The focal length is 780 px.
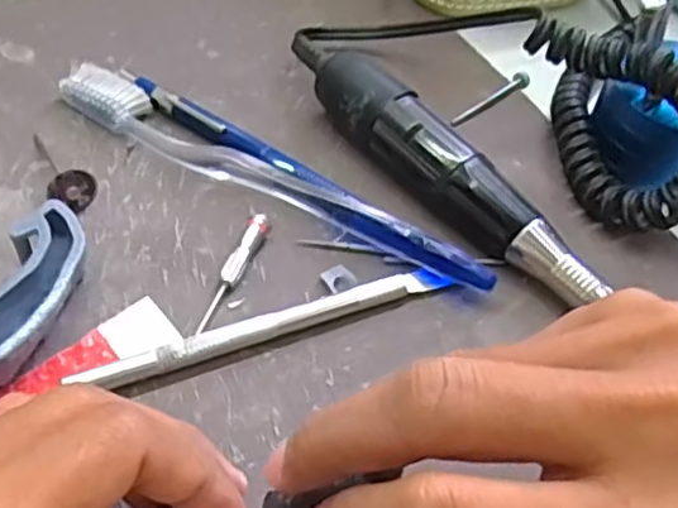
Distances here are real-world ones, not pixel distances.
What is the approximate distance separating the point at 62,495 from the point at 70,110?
203 mm

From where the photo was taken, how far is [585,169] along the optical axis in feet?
0.99

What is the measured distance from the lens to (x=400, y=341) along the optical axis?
25.6 cm

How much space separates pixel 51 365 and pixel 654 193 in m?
0.21

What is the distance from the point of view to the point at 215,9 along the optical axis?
14.58 inches

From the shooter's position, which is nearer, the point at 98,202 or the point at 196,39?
the point at 98,202

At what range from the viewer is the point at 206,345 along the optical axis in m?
0.24

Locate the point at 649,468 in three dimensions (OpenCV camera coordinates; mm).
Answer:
(54, 37, 138)

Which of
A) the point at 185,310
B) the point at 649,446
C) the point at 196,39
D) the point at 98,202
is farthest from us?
the point at 196,39

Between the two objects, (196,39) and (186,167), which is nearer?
(186,167)

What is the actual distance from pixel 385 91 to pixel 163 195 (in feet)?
0.30

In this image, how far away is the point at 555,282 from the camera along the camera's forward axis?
0.27m

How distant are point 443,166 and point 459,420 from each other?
0.493ft

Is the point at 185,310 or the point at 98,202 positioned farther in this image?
the point at 98,202

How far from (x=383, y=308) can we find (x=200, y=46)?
6.42 inches

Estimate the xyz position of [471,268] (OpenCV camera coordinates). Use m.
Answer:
(0.045, 0.005, 0.264)

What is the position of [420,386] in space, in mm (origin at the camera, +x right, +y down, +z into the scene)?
(15, 25, 146)

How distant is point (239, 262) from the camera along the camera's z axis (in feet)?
0.86

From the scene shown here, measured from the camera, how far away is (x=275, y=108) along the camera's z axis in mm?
325

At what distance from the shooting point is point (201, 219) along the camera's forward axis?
281 mm

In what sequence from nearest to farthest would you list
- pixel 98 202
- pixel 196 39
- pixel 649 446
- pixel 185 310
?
pixel 649 446 → pixel 185 310 → pixel 98 202 → pixel 196 39

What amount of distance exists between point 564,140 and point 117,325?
18.8cm

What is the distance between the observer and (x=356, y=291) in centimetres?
25.9
